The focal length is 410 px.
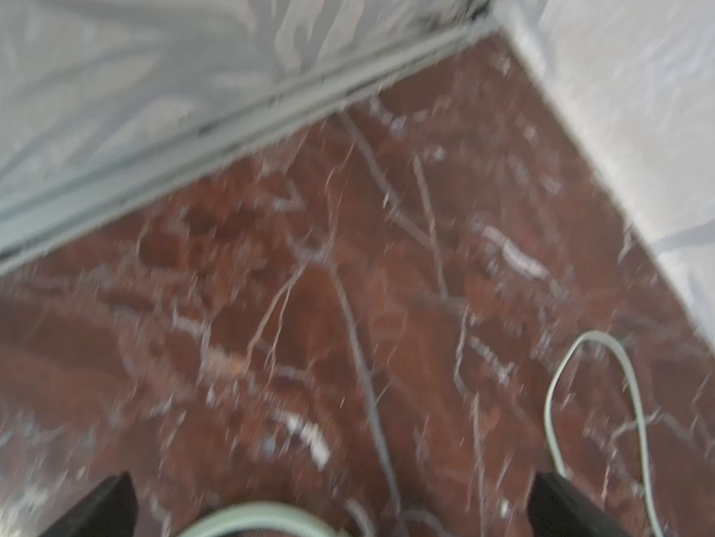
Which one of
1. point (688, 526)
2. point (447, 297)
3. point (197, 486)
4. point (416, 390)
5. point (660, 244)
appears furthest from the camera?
point (660, 244)

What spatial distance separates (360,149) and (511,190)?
0.18 meters

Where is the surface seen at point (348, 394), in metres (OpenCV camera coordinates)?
(-0.008, 0.098, 0.339)

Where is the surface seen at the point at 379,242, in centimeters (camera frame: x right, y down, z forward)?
(2.0, -2.3, 38.7)

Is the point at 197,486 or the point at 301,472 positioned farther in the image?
the point at 301,472

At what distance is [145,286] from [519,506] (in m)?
0.36

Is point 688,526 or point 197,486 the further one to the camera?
point 688,526

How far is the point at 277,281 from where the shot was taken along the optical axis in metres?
0.34

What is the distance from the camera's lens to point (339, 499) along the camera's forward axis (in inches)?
12.43

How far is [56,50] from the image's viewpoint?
0.815 ft

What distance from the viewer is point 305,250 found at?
35.5 centimetres

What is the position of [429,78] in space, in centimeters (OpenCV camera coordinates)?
(7.9, -20.0, 46.6)

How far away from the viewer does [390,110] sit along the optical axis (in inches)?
17.00

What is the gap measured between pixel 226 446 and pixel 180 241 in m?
0.15

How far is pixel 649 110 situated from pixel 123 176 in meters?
0.57

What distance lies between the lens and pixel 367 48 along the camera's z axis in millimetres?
485

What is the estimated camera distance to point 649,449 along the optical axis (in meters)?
0.46

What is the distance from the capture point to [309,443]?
1.040ft

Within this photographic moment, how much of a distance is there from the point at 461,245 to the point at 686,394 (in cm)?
32.6

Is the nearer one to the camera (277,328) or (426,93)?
(277,328)

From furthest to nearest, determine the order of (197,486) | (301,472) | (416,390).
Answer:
(416,390)
(301,472)
(197,486)

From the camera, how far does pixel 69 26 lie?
241 millimetres

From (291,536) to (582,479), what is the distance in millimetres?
290
